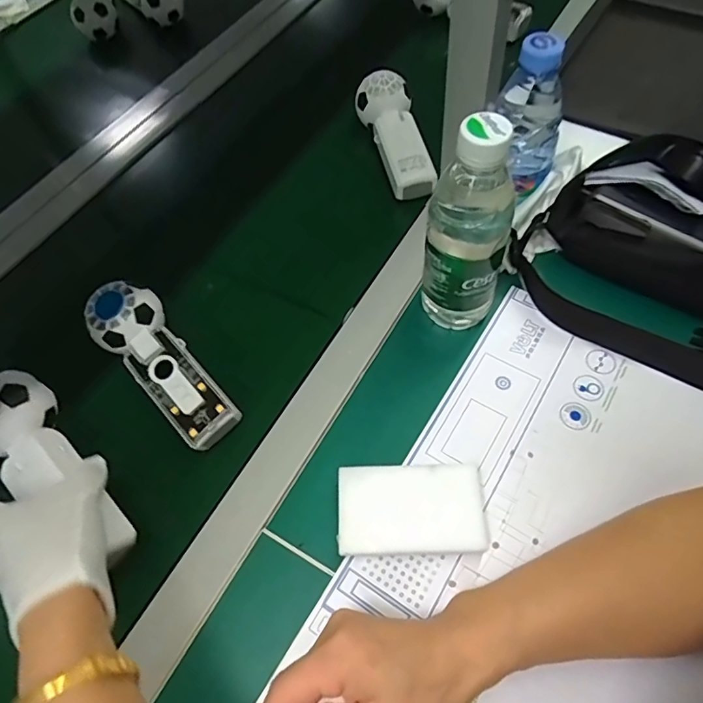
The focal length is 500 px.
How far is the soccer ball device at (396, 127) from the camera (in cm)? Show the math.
Edges: (374, 71), (418, 198)
Actual size ≈ 14.5 cm
Size in the image = sqrt((418 - 374)^2 + (198 - 71)^2) = 134 px
Depth = focal length * actual size / size in the image = 500 * 14.5 / 134 = 54.1 cm
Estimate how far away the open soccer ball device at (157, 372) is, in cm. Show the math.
Edges: (97, 288), (228, 432)
Actual size ≈ 16.1 cm
Size in the image = sqrt((228 - 97)^2 + (432 - 288)^2) = 195 px
Depth = focal length * actual size / size in the image = 500 * 16.1 / 195 = 41.3 cm
